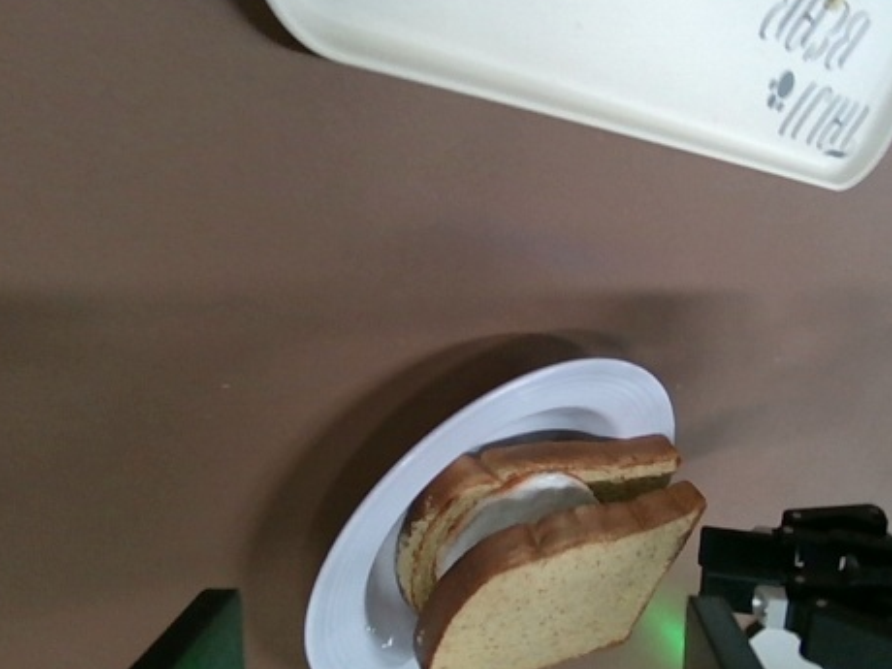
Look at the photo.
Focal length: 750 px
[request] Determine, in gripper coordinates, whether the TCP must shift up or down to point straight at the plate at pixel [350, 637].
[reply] down
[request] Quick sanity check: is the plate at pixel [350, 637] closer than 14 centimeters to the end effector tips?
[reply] no
